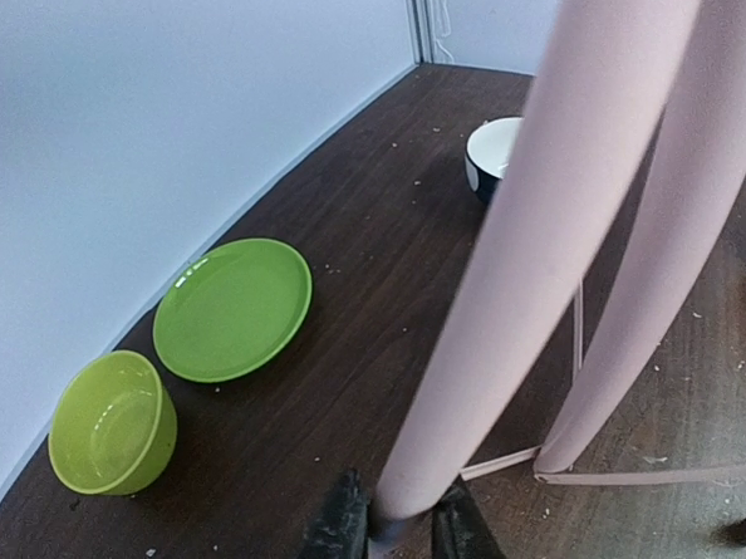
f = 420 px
> hmm, the green plate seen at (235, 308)... left of my hand or right?
left
> Along the approach vector, what's the offset from the TCP to the green plate, in centimetres?
24.0 cm
> Relative to the gripper's current aim, how far over and up or down is the pink leg seen at (617, 44), in centimetres?
right 2.1 cm, then up 9.3 cm
> What's the left-right separation from the fingertips to the green bowl seen at (114, 423), in centimetres?
left 22.7 cm
> Estimate the camera's range to the green bowl seen at (114, 423). Give it in centimetres.
27.2 cm
